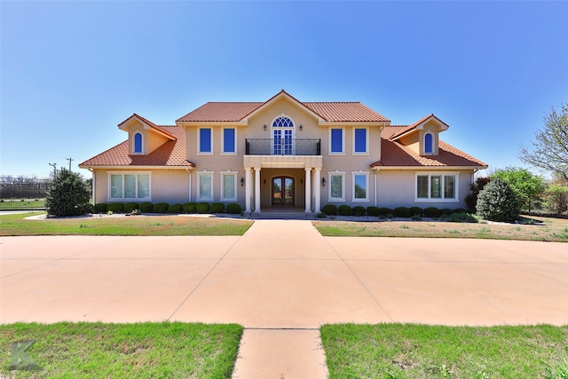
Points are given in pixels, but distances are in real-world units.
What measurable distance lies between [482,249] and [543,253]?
1603 mm

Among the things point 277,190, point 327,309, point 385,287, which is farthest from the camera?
point 277,190

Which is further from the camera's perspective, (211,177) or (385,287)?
(211,177)

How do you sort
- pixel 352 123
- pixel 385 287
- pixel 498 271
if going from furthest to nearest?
pixel 352 123 → pixel 498 271 → pixel 385 287

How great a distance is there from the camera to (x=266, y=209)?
17719 millimetres

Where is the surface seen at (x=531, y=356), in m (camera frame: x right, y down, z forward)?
(2.77, 1.87, 2.66)

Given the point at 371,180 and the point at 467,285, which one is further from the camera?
the point at 371,180

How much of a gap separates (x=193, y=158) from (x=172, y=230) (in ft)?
27.6

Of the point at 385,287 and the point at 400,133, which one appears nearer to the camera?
the point at 385,287

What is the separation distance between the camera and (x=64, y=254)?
22.0 feet

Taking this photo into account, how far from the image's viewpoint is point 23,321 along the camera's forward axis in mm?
3322

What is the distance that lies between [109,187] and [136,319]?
17509mm

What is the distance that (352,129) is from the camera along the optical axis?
1727cm

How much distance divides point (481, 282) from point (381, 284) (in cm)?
214

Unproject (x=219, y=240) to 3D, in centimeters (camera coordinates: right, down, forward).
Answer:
(-231, 181, 850)

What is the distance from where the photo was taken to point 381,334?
120 inches

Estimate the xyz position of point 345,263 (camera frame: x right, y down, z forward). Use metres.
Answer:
(1.58, 1.88, 6.06)

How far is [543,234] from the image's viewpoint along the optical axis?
32.6 ft

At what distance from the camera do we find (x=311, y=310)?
3.75m

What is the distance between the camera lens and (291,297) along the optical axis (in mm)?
4152

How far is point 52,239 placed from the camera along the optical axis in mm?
8602

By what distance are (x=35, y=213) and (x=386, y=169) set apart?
85.9 ft

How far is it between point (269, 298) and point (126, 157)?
719 inches
